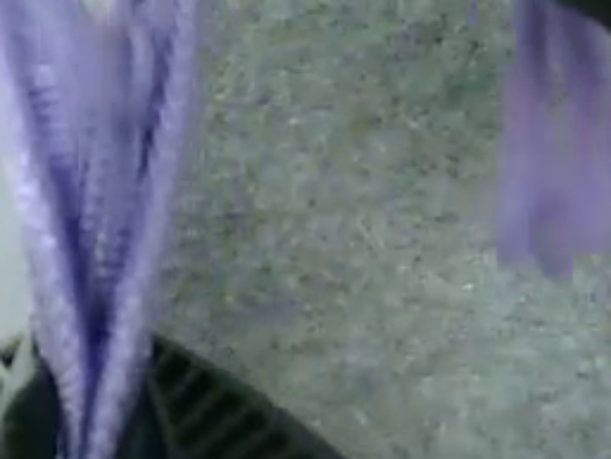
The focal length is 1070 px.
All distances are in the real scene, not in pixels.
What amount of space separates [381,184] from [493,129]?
3.9 centimetres

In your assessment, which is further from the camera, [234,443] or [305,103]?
[305,103]

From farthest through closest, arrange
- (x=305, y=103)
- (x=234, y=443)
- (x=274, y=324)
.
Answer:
(x=305, y=103), (x=274, y=324), (x=234, y=443)

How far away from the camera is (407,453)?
29.3 cm

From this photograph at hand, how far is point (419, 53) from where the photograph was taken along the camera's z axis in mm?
357

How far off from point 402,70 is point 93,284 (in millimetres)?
246

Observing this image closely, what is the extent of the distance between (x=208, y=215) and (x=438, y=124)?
0.08m

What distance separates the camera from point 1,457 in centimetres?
10.2

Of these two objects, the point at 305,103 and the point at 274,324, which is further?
the point at 305,103

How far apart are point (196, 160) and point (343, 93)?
5.3 cm

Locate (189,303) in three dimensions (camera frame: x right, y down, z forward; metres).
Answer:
(-0.034, 0.022, 0.315)

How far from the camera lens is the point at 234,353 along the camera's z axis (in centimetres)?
30.7

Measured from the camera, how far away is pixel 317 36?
0.36 m

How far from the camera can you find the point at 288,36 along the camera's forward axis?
36.3 centimetres

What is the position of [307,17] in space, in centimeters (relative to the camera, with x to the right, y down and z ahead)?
(0.1, -7.2, 36.7)

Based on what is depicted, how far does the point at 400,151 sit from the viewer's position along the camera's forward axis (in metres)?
0.34

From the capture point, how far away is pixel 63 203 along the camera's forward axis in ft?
0.40
